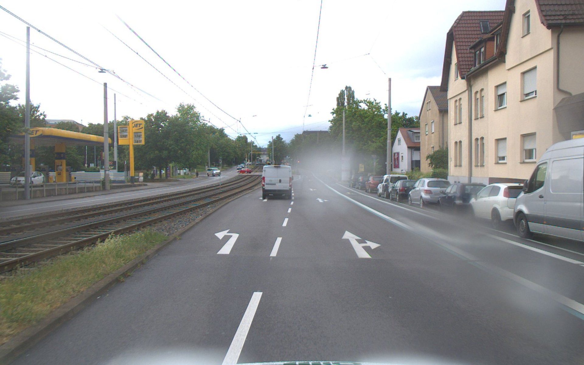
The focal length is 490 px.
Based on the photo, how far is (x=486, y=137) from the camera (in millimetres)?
33058

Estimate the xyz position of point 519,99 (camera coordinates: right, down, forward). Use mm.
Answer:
(12237, -4191, 27010)

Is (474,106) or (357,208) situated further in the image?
(474,106)

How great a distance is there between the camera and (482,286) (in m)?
7.27

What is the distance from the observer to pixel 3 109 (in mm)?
30747

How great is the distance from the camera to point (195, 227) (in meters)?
14.8

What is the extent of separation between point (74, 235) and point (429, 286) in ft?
34.1

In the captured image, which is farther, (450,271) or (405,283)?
(450,271)

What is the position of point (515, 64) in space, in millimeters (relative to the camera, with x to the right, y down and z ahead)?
(12105, -6081, 27149)

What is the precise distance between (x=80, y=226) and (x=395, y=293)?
493 inches

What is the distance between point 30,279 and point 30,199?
110 ft

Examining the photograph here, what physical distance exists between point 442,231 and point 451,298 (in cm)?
856

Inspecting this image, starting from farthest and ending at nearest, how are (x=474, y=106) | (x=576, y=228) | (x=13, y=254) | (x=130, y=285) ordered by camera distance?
1. (x=474, y=106)
2. (x=576, y=228)
3. (x=13, y=254)
4. (x=130, y=285)

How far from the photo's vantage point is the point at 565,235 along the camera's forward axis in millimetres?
11915

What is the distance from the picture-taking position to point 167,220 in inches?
699

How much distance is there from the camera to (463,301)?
6335mm

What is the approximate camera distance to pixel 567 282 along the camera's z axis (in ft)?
25.0

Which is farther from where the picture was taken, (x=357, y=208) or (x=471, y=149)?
(x=471, y=149)

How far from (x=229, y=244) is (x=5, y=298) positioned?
622 centimetres

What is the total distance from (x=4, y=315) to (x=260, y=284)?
333cm

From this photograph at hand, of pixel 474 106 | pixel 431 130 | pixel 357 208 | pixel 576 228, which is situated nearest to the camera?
pixel 576 228

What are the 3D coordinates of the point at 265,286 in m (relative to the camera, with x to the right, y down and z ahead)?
(-0.46, 1.46, 7.04)

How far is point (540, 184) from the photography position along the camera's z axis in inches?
522
